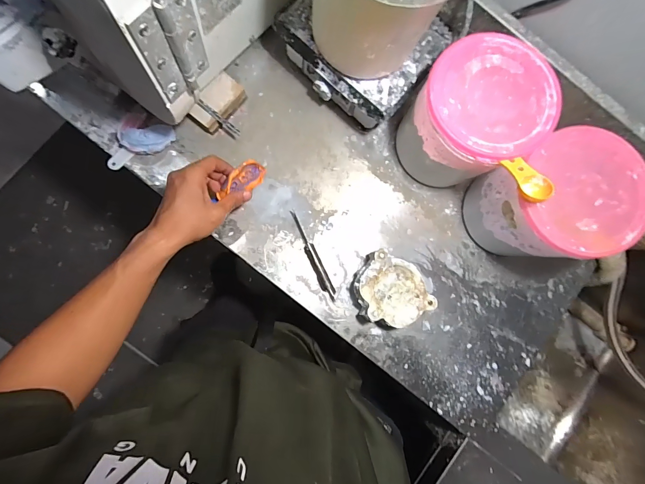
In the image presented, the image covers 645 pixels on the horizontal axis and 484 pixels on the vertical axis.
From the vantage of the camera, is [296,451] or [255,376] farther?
[255,376]

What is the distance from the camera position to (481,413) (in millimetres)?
511

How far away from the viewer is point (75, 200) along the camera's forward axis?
51.56 inches

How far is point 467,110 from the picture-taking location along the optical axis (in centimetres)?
37.4

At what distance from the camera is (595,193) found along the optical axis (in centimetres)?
37.6

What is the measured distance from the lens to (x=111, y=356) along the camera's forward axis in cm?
35.4

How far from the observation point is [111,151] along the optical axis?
1.611 feet

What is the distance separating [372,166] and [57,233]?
139.2 cm

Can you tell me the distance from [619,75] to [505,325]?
1.283 ft

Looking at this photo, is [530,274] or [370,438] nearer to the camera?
[370,438]

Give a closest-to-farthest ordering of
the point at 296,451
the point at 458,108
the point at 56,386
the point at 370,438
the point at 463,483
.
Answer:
the point at 296,451
the point at 56,386
the point at 458,108
the point at 370,438
the point at 463,483

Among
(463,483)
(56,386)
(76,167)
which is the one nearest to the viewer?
(56,386)

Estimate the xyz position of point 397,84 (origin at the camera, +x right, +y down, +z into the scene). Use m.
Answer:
(0.106, -0.221, 0.451)

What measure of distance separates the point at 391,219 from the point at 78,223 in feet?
4.506

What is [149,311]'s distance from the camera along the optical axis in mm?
1309

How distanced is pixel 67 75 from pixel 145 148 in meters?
0.165

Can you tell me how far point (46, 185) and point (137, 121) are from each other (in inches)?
44.54

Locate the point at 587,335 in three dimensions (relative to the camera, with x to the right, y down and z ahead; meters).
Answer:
(0.693, 0.243, 0.839)

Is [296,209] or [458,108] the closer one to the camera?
[458,108]

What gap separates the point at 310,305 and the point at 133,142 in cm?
35.9

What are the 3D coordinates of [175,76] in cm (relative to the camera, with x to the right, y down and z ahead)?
(-15.4, -17.3, 33.6)

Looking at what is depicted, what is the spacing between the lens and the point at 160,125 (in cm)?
47.7

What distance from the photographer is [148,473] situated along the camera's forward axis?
0.589 feet
